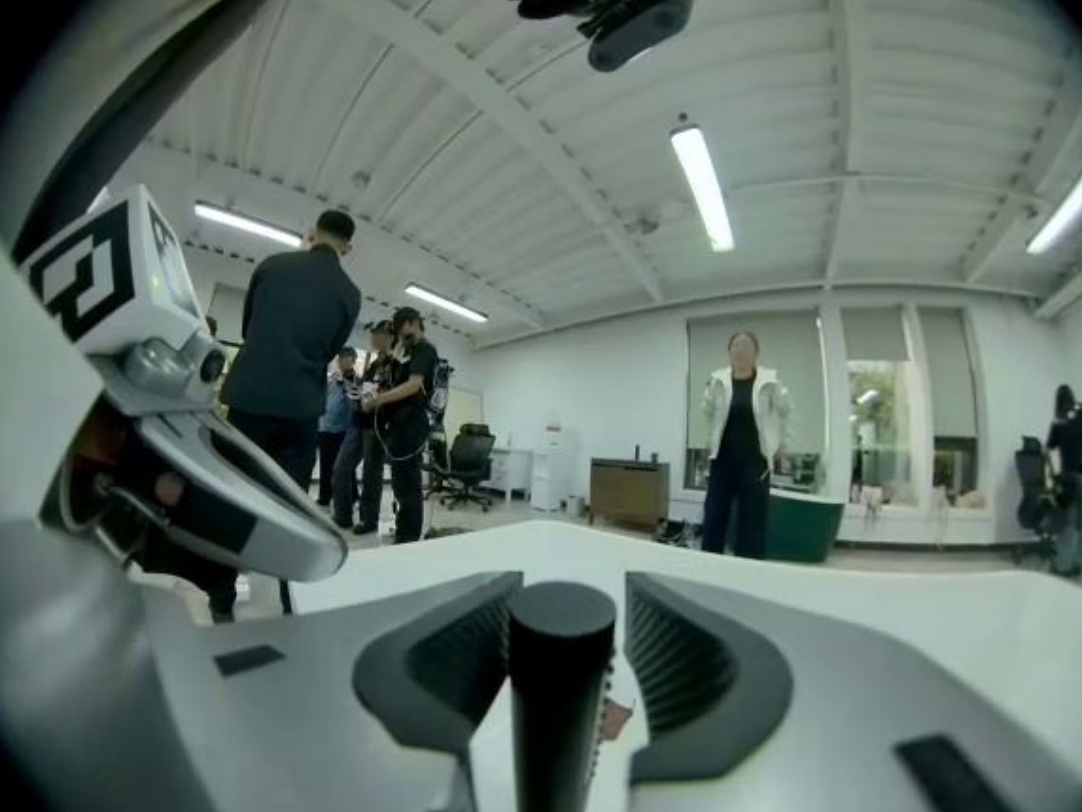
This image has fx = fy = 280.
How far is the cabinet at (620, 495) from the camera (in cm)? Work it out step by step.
Physical size ≈ 79.8 cm
Endpoints: (591, 494), (668, 497)
Size in the image = √((668 - 591)² + (497 - 494)²) = 77 px
Depth = focal length × physical size / size in the image = 280 × 79.8 / 77 = 290.2 cm
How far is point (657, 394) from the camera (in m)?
3.314
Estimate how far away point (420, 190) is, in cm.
177.8
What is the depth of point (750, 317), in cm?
280.8
